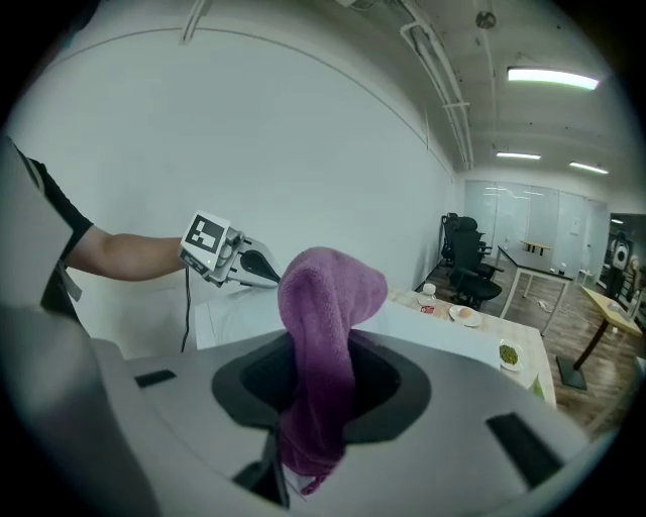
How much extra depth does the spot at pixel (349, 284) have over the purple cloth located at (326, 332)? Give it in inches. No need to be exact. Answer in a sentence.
The camera's distance to the spot at pixel (349, 284) is greater than its distance to the purple cloth located at (326, 332) by 1 inch.
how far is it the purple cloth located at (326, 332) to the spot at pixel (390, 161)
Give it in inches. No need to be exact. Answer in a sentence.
The direct distance between the purple cloth located at (326, 332) and the spot at pixel (390, 161) works out to 57 inches.
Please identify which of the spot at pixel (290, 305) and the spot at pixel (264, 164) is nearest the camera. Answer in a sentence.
Of the spot at pixel (290, 305) and the spot at pixel (264, 164), nearest the camera position is the spot at pixel (290, 305).
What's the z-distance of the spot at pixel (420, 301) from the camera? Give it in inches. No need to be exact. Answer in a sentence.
From the viewpoint of this photo, the spot at pixel (420, 301) is 18 inches away.
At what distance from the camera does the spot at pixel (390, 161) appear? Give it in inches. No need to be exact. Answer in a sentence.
The spot at pixel (390, 161) sits 43 inches from the camera.
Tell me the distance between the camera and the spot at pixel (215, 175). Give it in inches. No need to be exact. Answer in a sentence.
Measured from the camera, the spot at pixel (215, 175) is 17 inches away.
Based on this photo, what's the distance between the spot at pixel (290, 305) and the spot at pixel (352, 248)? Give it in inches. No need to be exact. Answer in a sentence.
The straight-line distance between the spot at pixel (290, 305) and the spot at pixel (352, 248) is 36 inches.
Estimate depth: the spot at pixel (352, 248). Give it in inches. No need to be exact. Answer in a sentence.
Seen from the camera, the spot at pixel (352, 248) lies at a depth of 38 inches.
